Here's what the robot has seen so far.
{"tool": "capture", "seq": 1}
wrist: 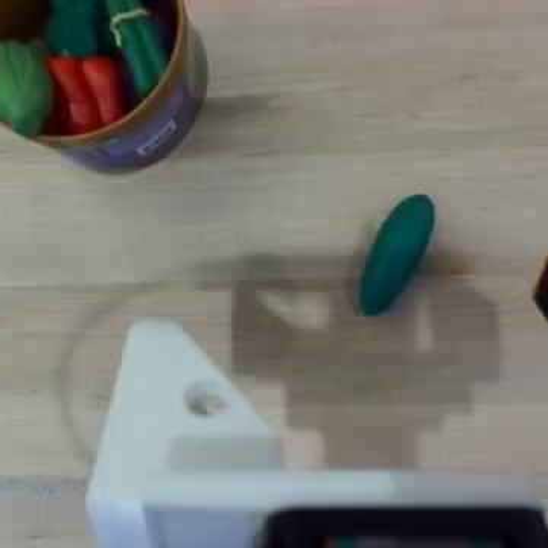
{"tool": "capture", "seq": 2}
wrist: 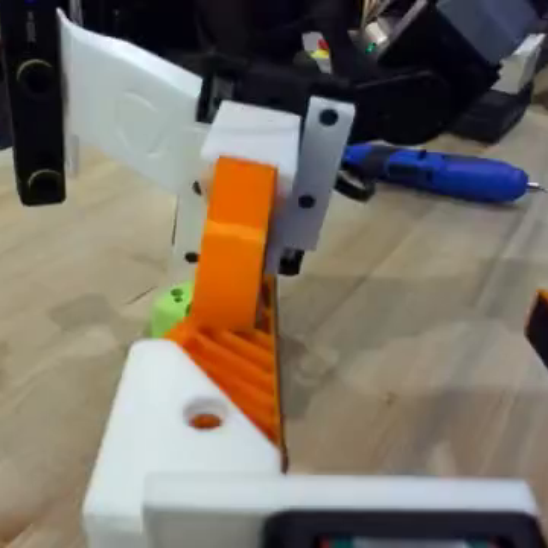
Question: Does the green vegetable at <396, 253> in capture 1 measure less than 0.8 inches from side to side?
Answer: no

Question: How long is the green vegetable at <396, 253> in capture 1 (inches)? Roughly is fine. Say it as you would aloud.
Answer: four inches

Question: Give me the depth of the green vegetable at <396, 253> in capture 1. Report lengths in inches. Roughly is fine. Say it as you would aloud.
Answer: fifteen inches

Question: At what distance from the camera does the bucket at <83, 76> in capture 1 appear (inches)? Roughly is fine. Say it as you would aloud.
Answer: fourteen inches

